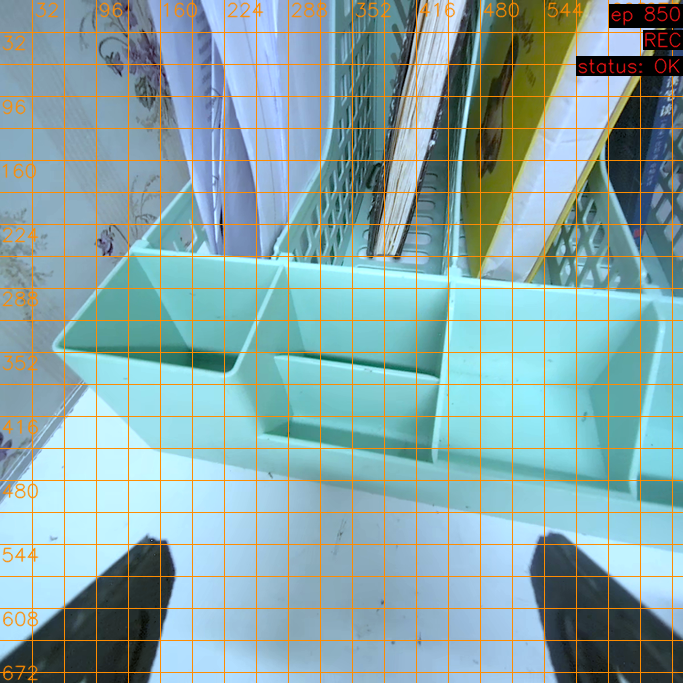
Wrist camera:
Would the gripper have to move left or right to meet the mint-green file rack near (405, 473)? right
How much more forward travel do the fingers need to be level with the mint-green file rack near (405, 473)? 6.8cm
